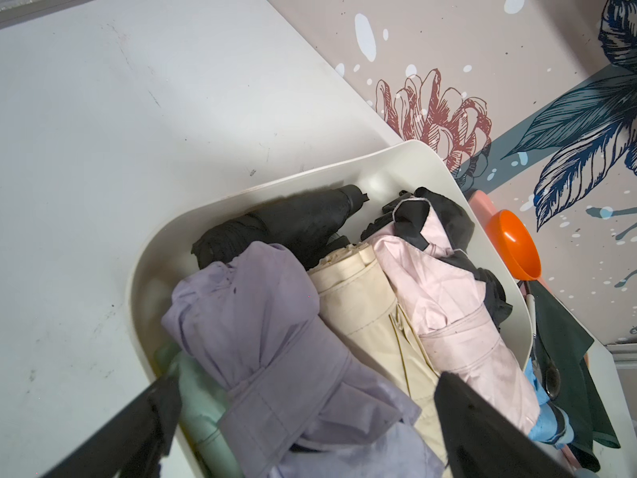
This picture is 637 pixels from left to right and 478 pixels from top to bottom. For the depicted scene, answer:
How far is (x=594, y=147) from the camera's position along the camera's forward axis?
18.08 inches

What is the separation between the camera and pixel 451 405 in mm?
89

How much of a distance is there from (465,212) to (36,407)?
38.0 cm

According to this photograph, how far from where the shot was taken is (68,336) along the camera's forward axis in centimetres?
15.5

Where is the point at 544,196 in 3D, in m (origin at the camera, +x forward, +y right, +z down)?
(0.537, 0.439, -0.077)

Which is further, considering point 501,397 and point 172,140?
point 172,140

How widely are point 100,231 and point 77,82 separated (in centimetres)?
12.3

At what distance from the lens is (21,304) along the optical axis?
5.83 inches

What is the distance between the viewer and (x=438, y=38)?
41.3cm

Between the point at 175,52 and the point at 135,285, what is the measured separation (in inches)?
10.19

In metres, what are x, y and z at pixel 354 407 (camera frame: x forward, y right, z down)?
(0.124, 0.016, 0.071)

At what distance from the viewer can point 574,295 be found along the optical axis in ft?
2.213

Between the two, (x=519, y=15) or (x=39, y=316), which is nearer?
(x=39, y=316)

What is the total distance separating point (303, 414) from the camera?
0.120m

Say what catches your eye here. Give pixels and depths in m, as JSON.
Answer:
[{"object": "lilac umbrella", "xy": [262, 331], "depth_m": 0.123}]

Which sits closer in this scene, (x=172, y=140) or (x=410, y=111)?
(x=172, y=140)

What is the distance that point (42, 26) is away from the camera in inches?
8.11

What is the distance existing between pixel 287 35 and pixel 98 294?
404 mm
